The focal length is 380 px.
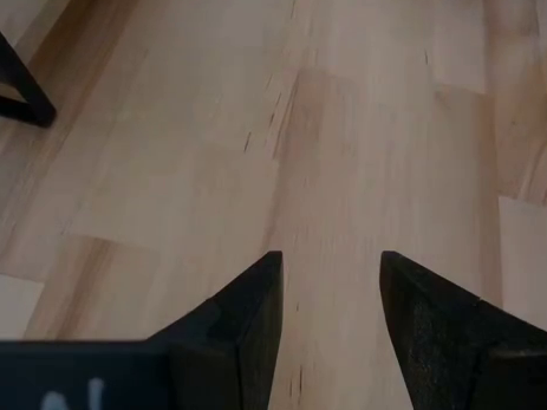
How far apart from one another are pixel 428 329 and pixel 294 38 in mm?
229

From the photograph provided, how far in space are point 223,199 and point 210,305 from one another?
13.7 cm

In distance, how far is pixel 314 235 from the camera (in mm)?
206

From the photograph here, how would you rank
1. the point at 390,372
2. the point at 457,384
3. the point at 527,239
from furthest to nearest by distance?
1. the point at 527,239
2. the point at 390,372
3. the point at 457,384

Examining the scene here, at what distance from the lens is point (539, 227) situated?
225mm

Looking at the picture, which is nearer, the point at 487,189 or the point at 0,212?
the point at 0,212

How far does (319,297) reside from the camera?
0.194 meters

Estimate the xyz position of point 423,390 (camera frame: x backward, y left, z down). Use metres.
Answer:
(-0.077, -0.031, 0.039)

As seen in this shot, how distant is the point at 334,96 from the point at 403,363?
0.617 feet

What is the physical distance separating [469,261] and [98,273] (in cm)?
19.6

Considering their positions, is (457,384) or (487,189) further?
(487,189)

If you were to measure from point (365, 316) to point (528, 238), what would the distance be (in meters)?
0.118

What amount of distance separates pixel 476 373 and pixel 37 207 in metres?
0.203

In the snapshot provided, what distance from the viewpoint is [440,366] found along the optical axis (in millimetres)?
70

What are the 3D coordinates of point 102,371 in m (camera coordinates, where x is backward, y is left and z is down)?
(-0.035, 0.015, 0.015)

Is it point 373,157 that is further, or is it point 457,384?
point 373,157

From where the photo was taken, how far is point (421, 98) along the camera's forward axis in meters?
0.251

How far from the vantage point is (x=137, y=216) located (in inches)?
7.83

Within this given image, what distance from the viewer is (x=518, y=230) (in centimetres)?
22.2

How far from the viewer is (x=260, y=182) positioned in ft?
0.702

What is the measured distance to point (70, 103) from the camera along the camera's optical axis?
218 millimetres

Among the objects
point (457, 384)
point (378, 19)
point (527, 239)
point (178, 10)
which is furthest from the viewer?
point (378, 19)

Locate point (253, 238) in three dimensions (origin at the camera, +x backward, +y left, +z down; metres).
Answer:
(-0.202, 0.010, 0.017)
